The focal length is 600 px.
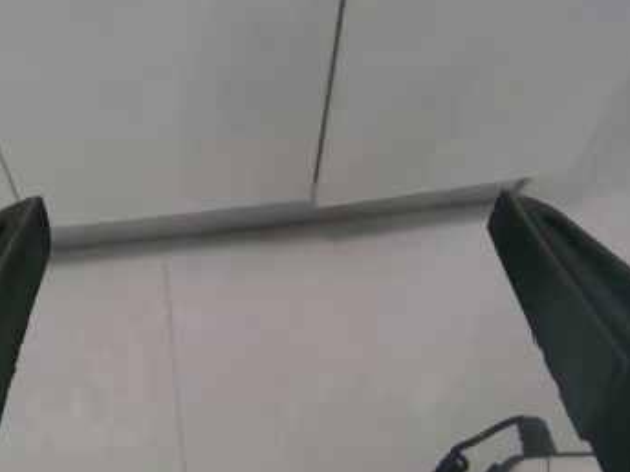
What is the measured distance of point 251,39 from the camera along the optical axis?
2.028 ft

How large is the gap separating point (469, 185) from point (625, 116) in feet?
1.58

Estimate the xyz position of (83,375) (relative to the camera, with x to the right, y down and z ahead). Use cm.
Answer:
(-29.8, 18.1, 73.6)

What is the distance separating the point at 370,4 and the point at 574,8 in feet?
0.76

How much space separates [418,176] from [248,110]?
28.4 cm

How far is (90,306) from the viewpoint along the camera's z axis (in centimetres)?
80.1

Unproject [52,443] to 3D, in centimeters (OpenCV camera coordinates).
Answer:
(-31.4, 25.0, 67.7)

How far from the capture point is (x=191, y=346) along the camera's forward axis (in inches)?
30.86

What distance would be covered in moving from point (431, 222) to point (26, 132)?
0.62m

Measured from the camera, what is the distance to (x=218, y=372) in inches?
30.16

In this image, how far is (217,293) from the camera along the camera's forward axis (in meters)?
0.84

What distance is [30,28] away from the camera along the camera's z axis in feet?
1.76

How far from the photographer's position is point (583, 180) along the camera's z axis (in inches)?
42.26

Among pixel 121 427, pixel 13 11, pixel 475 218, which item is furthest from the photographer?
pixel 475 218

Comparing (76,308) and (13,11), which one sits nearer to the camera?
(13,11)

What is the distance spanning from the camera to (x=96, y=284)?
32.43 inches

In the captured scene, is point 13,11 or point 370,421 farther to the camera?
point 370,421

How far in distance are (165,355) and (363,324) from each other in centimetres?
27.2

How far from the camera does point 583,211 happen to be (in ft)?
3.37

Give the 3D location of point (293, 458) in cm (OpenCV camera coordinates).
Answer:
(-2.6, 26.4, 71.0)

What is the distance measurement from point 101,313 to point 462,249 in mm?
544

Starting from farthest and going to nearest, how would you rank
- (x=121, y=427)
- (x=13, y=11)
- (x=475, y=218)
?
(x=475, y=218)
(x=121, y=427)
(x=13, y=11)

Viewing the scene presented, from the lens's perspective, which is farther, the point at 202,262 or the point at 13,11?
the point at 202,262
